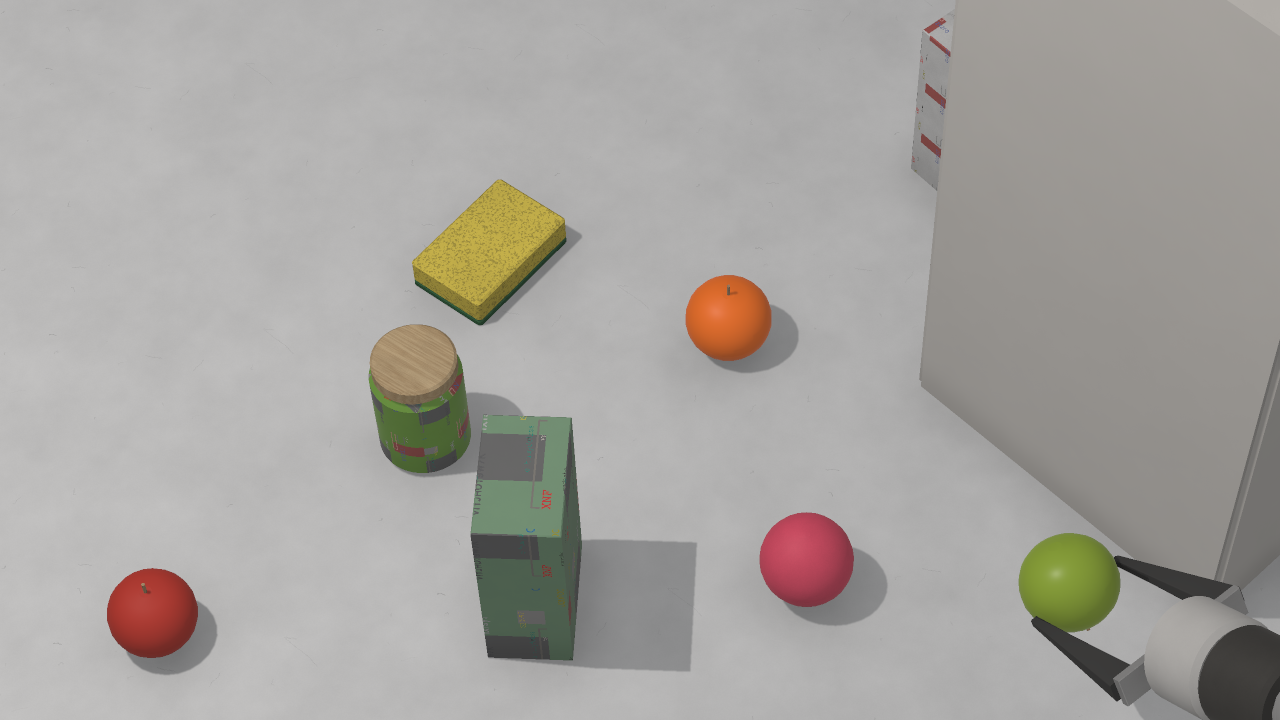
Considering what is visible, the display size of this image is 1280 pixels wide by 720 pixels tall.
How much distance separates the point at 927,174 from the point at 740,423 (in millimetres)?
274

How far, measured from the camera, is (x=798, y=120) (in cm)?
224.9

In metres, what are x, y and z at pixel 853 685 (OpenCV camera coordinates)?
(0.149, 0.227, 1.949)

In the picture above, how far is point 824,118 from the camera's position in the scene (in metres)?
2.250

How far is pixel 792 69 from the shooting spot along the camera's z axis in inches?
89.81

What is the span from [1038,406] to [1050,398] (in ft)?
0.070

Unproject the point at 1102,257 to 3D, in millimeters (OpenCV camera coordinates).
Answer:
(298, -66, 1800)

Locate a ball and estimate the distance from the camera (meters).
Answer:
(806, 559), 1.937 meters

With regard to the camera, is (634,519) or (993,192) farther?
(634,519)

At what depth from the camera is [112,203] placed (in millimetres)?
2218

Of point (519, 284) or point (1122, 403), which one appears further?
point (519, 284)

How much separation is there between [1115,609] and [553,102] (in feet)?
2.071

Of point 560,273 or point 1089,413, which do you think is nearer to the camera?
point 1089,413

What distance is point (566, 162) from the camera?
223.0 centimetres

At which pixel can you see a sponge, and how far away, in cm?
(489, 252), 214.3 cm

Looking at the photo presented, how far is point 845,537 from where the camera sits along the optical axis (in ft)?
6.426

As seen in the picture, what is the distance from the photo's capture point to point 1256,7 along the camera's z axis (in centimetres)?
154.5

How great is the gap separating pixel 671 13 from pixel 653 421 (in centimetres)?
41.0

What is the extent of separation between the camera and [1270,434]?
5.893 feet
